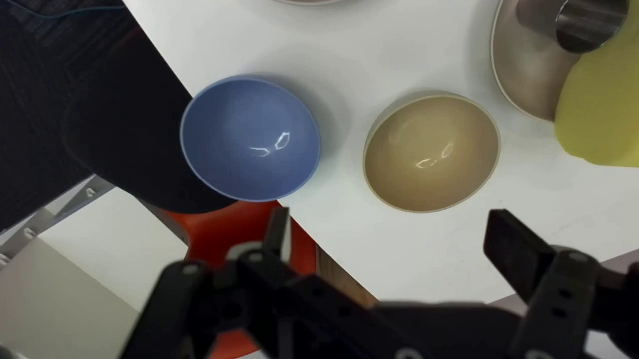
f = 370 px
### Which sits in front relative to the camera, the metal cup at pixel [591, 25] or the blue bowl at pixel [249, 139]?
The metal cup.

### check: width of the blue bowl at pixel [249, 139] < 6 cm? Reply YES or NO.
NO

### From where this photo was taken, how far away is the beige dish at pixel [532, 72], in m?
It's about 0.423 m away.

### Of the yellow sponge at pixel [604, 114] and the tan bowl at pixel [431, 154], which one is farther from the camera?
Probably the tan bowl.

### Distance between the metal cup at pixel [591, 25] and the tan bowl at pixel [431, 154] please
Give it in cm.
approx 20.1 cm

